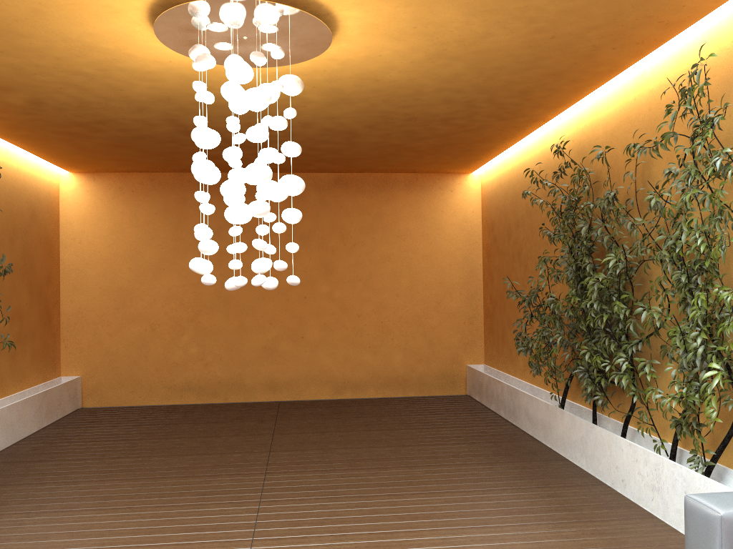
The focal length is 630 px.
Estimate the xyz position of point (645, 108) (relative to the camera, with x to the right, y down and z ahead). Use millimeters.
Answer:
(1979, -1182, 4507)

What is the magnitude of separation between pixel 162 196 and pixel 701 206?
640 centimetres

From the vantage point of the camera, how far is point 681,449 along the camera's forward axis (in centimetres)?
410

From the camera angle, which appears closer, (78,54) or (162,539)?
(162,539)

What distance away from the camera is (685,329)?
3.69m

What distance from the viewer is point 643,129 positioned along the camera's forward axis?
454 cm

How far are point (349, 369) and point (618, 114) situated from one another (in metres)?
4.83

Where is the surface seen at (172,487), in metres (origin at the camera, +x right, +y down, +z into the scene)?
(-1.44, 1.59, 4.72)

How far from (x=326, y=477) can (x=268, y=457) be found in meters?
0.79

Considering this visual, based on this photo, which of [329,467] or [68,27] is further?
[329,467]

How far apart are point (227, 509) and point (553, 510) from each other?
2.15 m

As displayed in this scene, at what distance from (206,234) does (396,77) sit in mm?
1910

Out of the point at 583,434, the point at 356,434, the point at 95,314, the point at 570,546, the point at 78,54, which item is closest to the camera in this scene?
the point at 570,546

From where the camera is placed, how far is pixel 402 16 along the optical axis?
3.57 metres

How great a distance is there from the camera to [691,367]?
368 cm

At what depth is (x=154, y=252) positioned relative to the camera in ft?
26.9

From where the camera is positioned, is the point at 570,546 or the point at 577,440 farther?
the point at 577,440

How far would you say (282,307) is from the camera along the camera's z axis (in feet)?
27.4

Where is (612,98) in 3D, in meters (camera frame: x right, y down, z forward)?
(1.93, -1.38, 4.98)

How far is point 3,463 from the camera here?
5.45 m

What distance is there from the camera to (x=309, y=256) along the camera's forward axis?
839 cm

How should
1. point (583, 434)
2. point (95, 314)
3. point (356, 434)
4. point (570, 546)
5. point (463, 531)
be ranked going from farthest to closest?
point (95, 314), point (356, 434), point (583, 434), point (463, 531), point (570, 546)

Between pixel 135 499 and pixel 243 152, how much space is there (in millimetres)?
3951
